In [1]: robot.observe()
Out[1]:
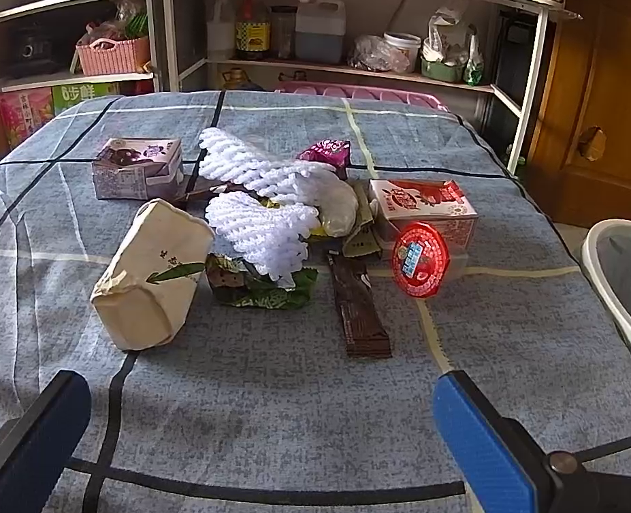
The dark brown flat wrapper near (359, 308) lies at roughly 24.5 cm from the camera.
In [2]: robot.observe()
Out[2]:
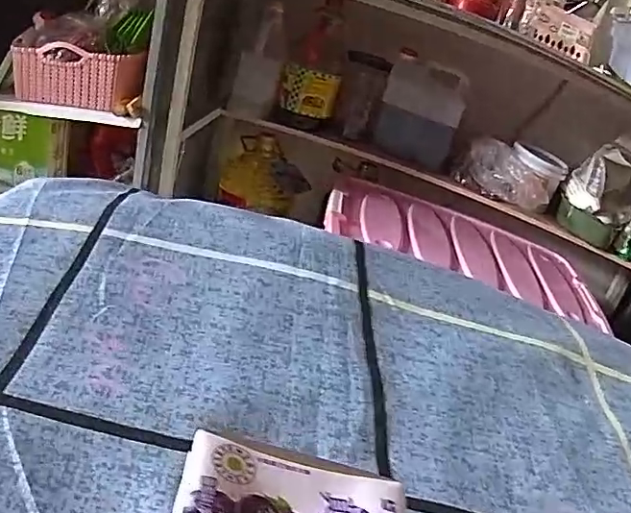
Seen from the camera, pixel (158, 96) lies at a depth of 90.0 cm.
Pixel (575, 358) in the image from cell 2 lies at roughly 37.9 cm from the camera.
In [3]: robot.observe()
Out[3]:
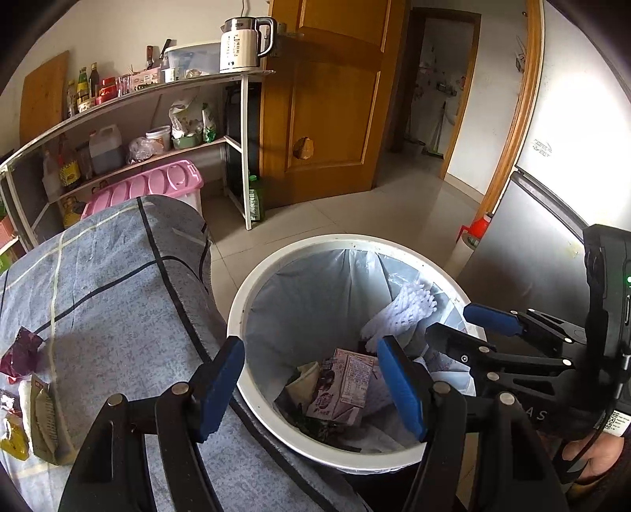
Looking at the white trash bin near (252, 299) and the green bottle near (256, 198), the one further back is the green bottle.
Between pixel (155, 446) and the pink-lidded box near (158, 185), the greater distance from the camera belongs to the pink-lidded box near (158, 185).
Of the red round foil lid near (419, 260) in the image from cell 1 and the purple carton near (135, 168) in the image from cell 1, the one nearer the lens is the red round foil lid.
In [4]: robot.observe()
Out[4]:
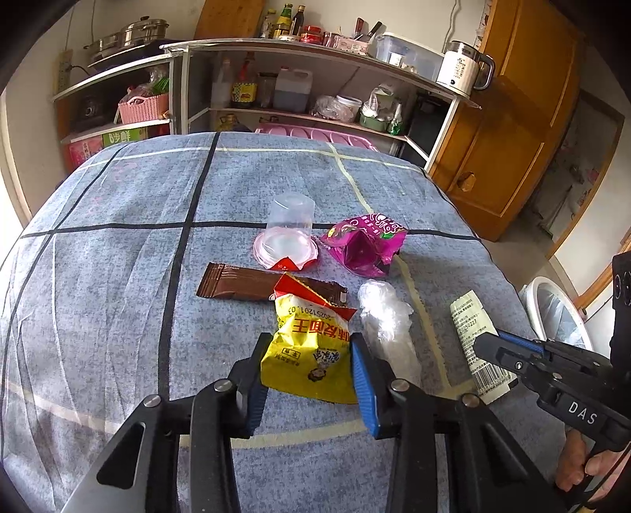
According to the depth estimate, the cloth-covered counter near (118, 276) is 13.1 cm from the camera.
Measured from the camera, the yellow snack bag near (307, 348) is 10.1 cm away.
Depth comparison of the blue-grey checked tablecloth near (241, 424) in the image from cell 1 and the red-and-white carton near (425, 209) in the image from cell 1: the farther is the red-and-white carton.
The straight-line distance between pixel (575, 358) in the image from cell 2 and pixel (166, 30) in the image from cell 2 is 73.8 cm.
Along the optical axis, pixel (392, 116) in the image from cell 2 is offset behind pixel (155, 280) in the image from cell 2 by 85.6 cm.
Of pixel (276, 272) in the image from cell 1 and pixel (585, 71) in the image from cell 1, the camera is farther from pixel (585, 71) in the image from cell 1.
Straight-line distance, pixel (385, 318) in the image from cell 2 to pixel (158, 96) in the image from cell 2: 68.8 cm.
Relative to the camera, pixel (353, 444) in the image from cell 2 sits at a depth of 24.4 cm.
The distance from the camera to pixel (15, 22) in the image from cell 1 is 98.3 cm.
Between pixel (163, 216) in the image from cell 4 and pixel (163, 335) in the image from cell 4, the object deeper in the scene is pixel (163, 216) in the image from cell 4.
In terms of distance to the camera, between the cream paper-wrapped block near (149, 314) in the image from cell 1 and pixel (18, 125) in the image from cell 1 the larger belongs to pixel (18, 125) in the image from cell 1.
